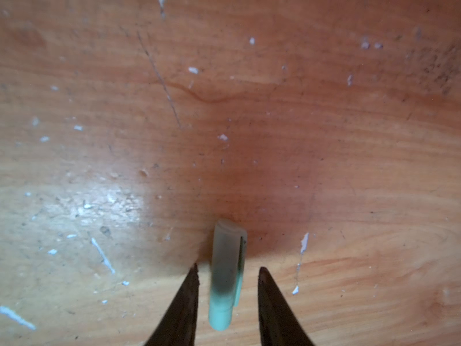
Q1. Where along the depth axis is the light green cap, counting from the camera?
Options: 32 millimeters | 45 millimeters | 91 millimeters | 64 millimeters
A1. 91 millimeters

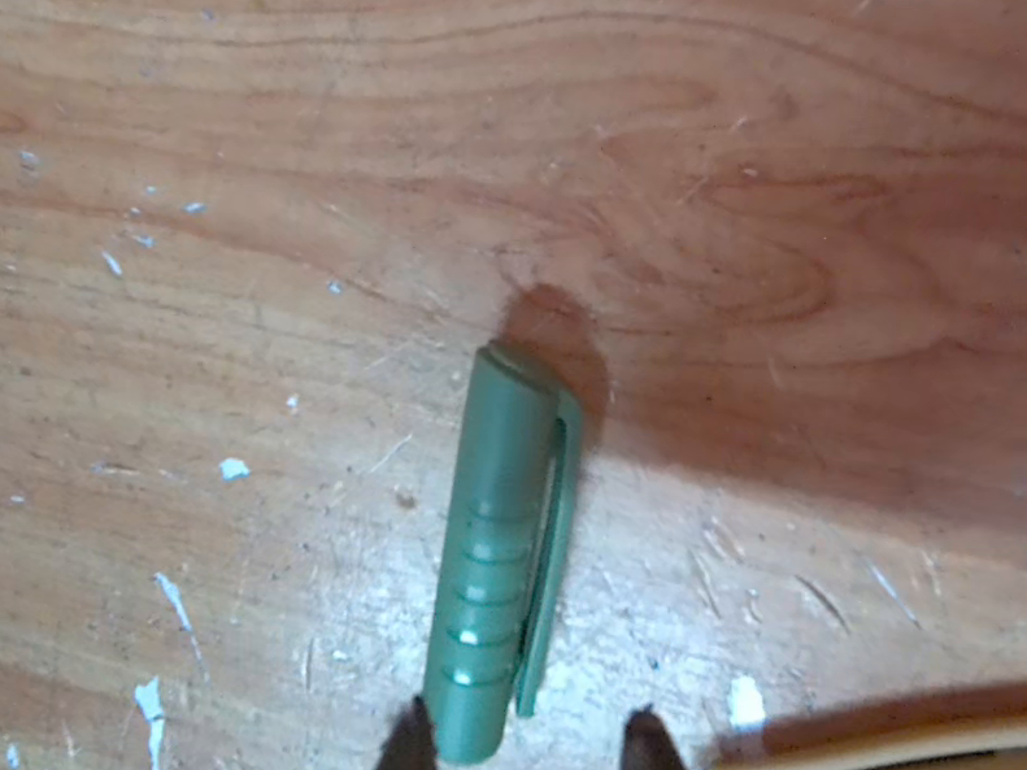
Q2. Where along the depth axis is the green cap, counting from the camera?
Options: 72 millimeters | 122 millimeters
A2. 122 millimeters

